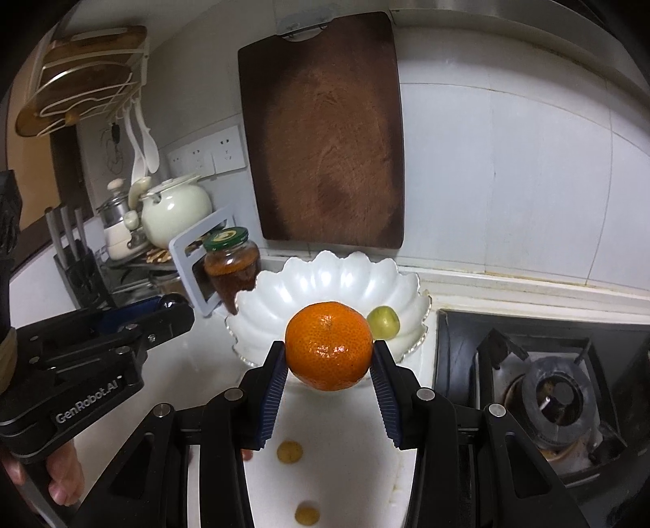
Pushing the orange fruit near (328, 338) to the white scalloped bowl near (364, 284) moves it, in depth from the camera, farther
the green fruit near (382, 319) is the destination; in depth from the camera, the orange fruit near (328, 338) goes farther
